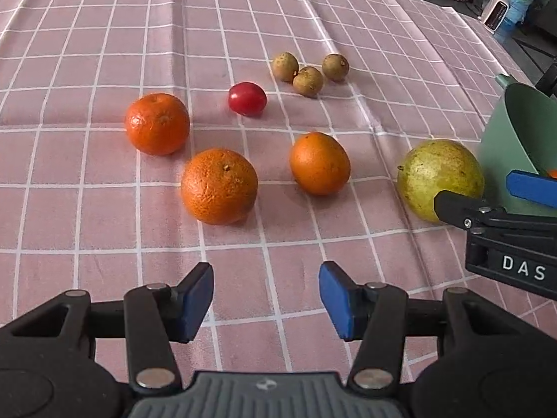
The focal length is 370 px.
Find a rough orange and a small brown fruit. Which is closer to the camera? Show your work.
Rough orange: at (218, 180), depth ≈ 21.2 cm
Small brown fruit: at (309, 81), depth ≈ 31.3 cm
Compare the depths: 21.2 < 31.3
Closer: rough orange
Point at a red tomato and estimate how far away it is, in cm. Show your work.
Position in the image: (245, 97)
Opposite edges: (228, 99), (267, 99)
Apparent size = 267 − 228 = 39 px
Real size ≈ 3.0 cm
Distance from the camera = focal length × real size ÷ apparent size = 370 × 3.0 ÷ 39 = 28.5 cm
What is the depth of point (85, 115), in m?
0.26
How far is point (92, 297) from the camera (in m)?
0.19
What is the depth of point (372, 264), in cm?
24.6
